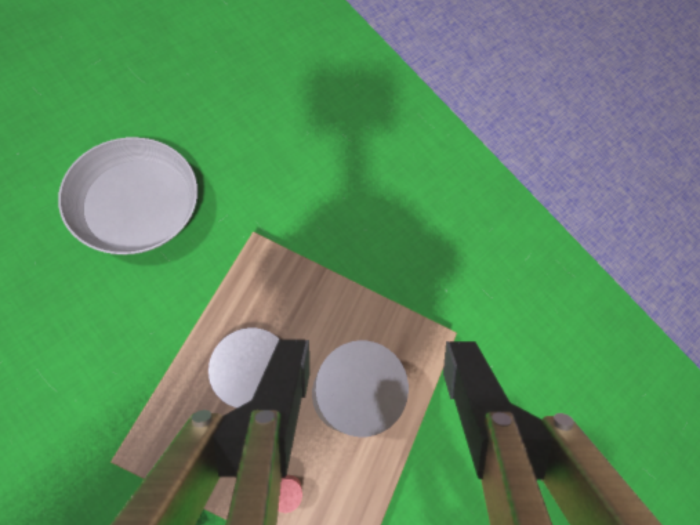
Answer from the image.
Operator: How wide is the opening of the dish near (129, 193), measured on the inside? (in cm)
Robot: 8.8cm
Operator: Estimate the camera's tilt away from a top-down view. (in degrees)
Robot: 20°
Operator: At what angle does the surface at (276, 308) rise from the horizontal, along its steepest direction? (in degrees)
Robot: 0°
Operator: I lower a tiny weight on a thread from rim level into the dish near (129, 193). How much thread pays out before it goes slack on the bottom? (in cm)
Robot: 1.7cm
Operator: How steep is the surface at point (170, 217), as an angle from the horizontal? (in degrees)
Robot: 0°
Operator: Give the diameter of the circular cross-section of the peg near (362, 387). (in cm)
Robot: 5.0cm
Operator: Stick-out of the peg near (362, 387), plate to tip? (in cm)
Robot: 6.2cm
